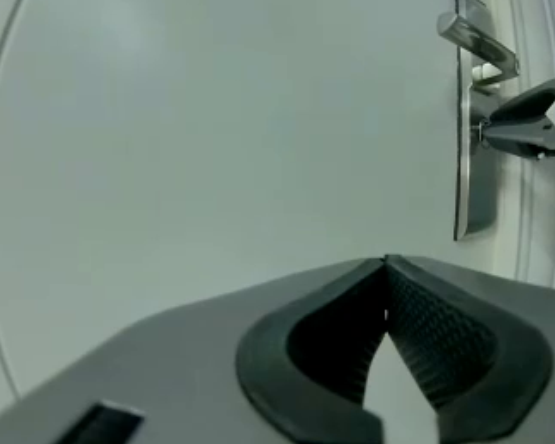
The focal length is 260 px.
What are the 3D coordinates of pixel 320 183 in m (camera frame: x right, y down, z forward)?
(0.033, -0.030, 0.207)

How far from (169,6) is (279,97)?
4.35 inches

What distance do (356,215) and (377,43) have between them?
0.533 feet

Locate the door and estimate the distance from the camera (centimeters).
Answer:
(172, 90), 17.4 centimeters

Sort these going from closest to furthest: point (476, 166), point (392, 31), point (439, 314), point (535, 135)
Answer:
1. point (439, 314)
2. point (535, 135)
3. point (392, 31)
4. point (476, 166)

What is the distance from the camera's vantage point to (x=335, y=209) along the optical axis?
21.4cm

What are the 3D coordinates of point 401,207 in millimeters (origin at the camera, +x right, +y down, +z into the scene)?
(112, -9, 226)

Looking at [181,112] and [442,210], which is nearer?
[181,112]

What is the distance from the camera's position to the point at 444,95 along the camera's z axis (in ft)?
0.693

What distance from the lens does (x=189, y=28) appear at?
16.5 centimetres

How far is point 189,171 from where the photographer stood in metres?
0.189

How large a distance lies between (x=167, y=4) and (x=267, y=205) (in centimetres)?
16.9

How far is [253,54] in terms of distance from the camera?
17.7 cm

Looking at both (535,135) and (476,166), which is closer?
(535,135)

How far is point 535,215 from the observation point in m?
0.230

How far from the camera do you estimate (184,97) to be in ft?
0.580

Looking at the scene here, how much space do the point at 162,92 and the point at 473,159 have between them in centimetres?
30.3

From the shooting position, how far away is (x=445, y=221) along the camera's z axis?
0.788ft
